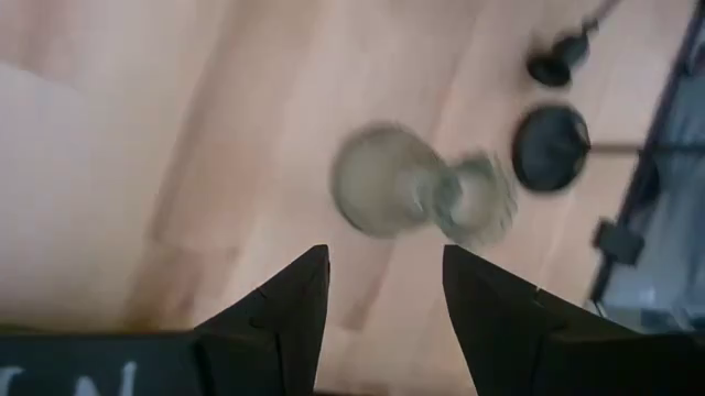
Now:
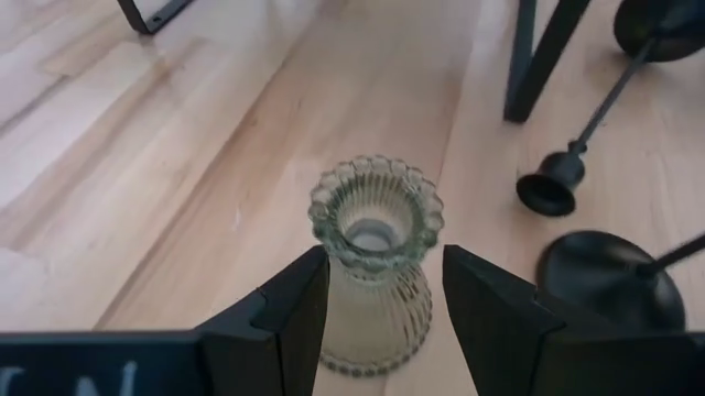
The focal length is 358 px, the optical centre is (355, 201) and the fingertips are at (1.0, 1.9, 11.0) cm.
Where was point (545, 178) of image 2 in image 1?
[555, 61]
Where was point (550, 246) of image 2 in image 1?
[534, 112]
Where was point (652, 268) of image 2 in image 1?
[587, 150]
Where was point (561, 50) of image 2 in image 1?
out of view
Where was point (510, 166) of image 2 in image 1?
[527, 25]
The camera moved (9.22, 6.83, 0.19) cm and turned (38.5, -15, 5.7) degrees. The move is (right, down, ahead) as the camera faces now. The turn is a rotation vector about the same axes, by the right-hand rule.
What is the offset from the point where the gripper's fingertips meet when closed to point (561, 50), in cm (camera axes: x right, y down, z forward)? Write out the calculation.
Match in image 1: out of view, so can't triangulate
Depth by eye ≈ 19.8 cm
Right of the camera ≈ 11.5 cm
Down from the camera ≈ -8.5 cm
From the fingertips = (right, down, depth) - fingertips = (11.5, -8.5, 19.8) - (1.0, 1.9, 11.0) = (10.5, -10.4, 8.8) cm
Between the fingers? no
